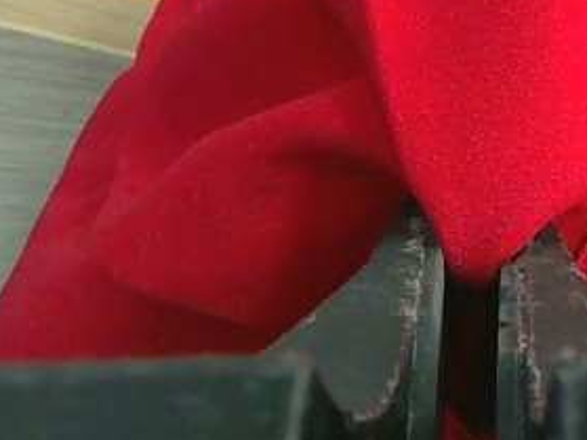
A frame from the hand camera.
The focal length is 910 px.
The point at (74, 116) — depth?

18.7 inches

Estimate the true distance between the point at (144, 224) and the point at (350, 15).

2.0 inches

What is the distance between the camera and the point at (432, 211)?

4.6 inches

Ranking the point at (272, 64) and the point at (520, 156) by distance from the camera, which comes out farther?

the point at (272, 64)

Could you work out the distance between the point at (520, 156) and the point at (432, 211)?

0.5 inches

